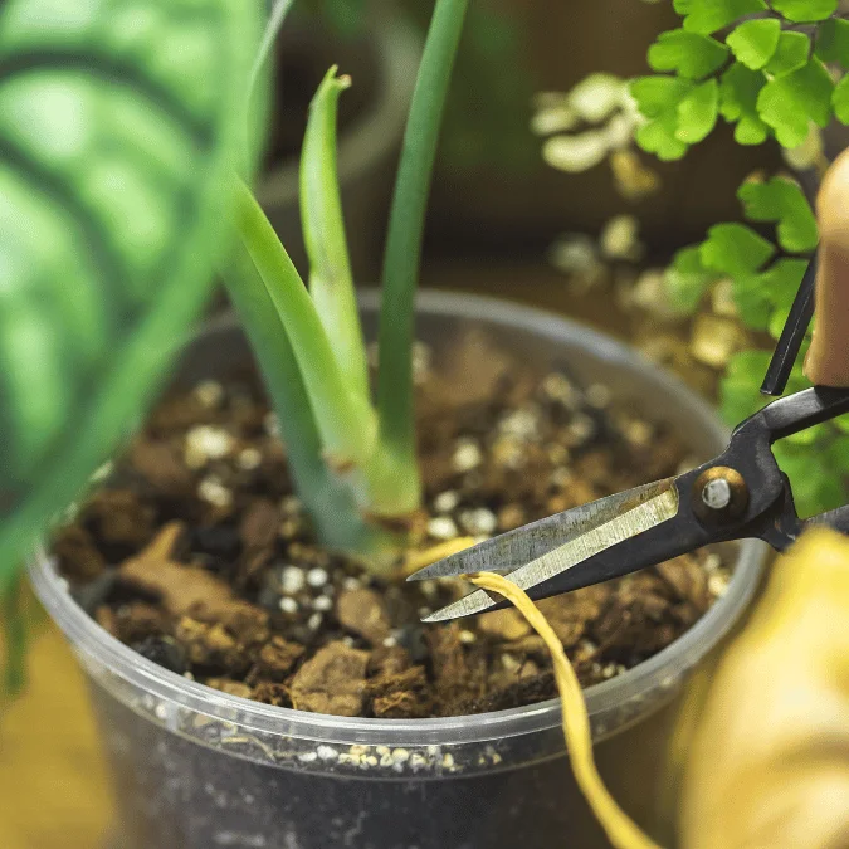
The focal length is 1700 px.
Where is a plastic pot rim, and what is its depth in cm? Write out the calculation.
Position in the image: (467, 723)
Endpoints: (84, 658), (759, 542)
Apparent span = √((759 − 84)² + (658 − 542)²) = 685 px
Real span ≈ 12.5 cm
Distance = focal length × real span ÷ apparent span = 1700 × 12.5 ÷ 685 = 31.0 cm
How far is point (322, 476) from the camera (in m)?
0.34
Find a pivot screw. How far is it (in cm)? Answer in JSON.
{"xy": [720, 494], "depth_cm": 28.0}
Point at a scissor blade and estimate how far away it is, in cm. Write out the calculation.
Position in the image: (600, 554)
Endpoints: (427, 619), (688, 516)
Apparent span = √((688 − 427)² + (619 − 516)²) = 281 px
Real span ≈ 4.7 cm
Distance = focal length × real span ÷ apparent span = 1700 × 4.7 ÷ 281 = 28.4 cm
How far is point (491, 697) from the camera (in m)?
0.31
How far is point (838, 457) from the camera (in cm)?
32.6
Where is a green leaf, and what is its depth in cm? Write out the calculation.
Position in the image: (331, 235)
Endpoints: (328, 72), (354, 391)
Apparent span = √((354 − 328)² + (391 − 72)²) = 320 px
Real span ≈ 6.1 cm
Distance = focal length × real span ÷ apparent span = 1700 × 6.1 ÷ 320 = 32.4 cm
